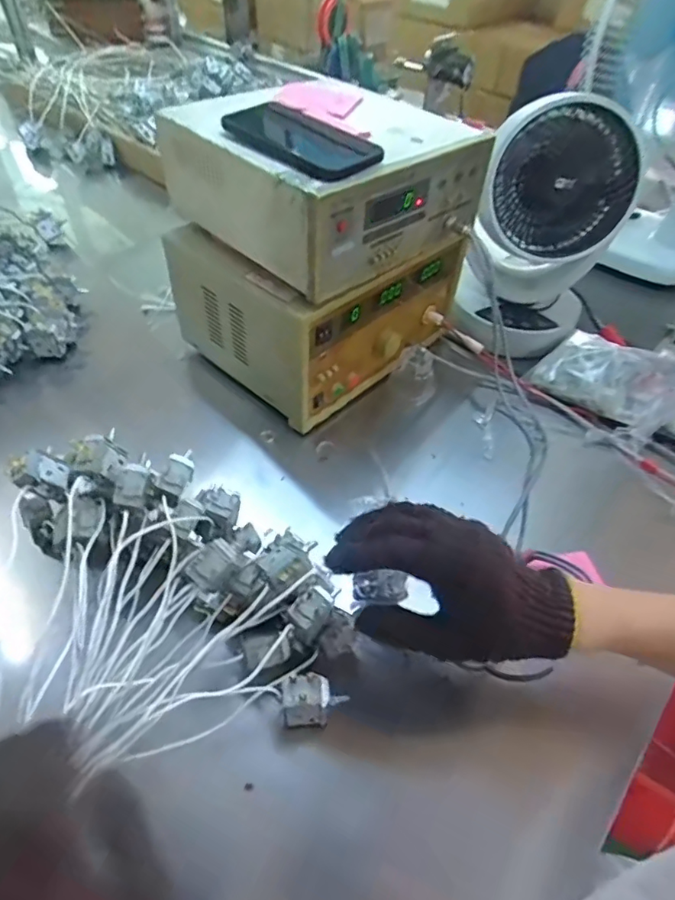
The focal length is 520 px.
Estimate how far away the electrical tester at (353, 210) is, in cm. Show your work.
Edge pixels: (157, 119), (472, 223)
Real size ≈ 38.0 cm
Size in the image = sqrt((472 - 157)^2 + (223 - 119)^2) = 332 px
Distance = focal length * real size / size in the image = 520 * 38.0 / 332 = 59.5 cm
